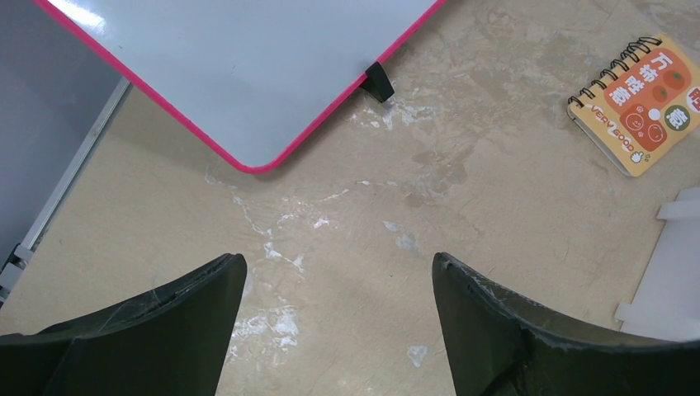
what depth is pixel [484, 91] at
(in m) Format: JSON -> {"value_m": 0.311}
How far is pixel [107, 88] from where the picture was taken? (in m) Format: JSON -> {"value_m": 0.349}
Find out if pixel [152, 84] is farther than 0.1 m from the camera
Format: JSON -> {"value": true}
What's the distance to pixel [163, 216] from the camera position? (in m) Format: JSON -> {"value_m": 0.311}
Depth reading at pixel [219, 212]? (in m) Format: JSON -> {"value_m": 0.309}
